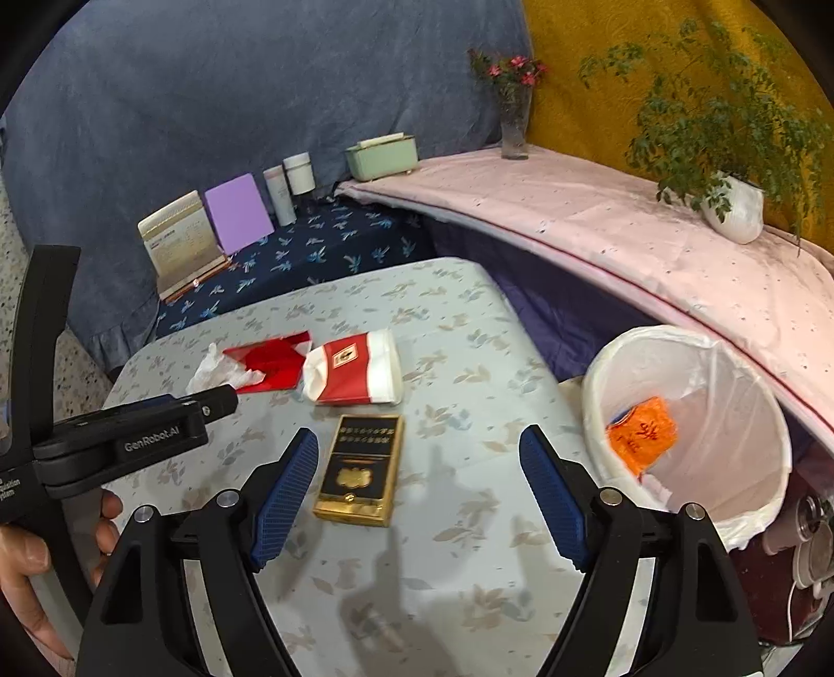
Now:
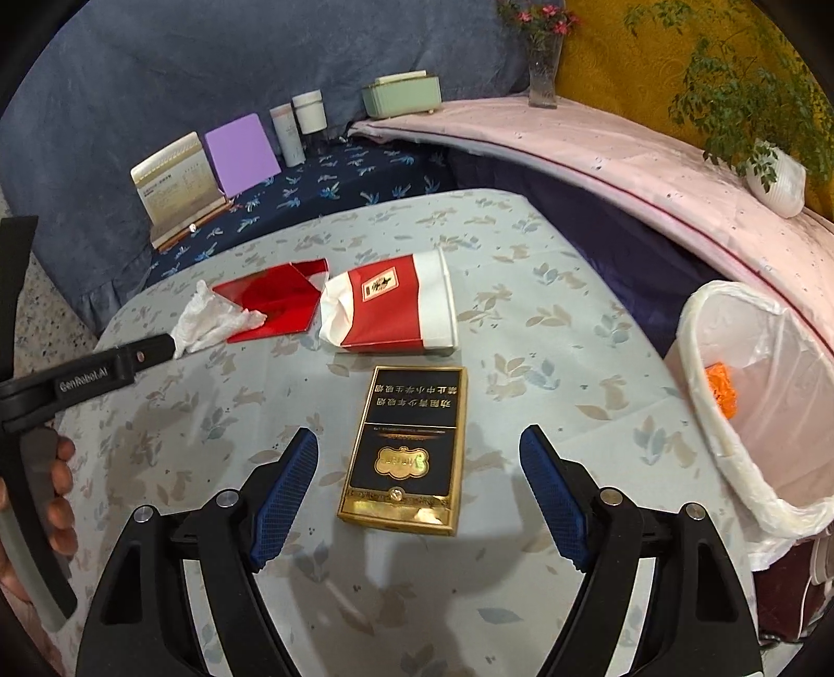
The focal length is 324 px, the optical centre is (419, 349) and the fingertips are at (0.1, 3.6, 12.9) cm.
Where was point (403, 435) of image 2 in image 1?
[356, 461]
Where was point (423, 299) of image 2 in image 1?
[372, 368]
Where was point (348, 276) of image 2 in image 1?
[324, 349]
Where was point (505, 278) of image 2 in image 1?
[444, 344]
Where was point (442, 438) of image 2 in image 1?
[381, 462]
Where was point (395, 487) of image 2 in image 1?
[348, 493]
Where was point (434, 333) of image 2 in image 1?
[378, 392]
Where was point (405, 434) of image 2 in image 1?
[357, 459]
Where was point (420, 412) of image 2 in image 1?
[368, 446]
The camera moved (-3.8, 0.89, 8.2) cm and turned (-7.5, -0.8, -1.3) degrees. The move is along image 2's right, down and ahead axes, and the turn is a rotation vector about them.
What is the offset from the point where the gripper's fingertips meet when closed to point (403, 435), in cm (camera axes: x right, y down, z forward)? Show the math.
In image 1: (356, 461)
Lens distortion: too large to triangulate
Estimated depth ≈ 15.8 cm
Right of the camera = (x − centre x) × depth / focal length = (403 − 419) × 15.8 / 324 = -0.8 cm
Down from the camera = (y − centre y) × depth / focal length = (435 − 349) × 15.8 / 324 = 4.2 cm
Offset = (right, down, depth) − fingertips = (-0.8, 4.2, 15.8) − (0.1, 3.6, 12.9) = (-0.9, 0.6, 2.9) cm
Between the fingers? no
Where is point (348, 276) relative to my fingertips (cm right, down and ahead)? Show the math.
In image 1: (324, 349)
Lens distortion: too large to triangulate
Estimated depth ≈ 21.7 cm
Right of the camera ≈ -4.9 cm
Down from the camera ≈ -5.1 cm
Offset = (right, down, depth) − fingertips = (-4.9, -5.1, 21.7) − (0.1, 3.6, 12.9) = (-5.0, -8.7, 8.8) cm
Between the fingers? no
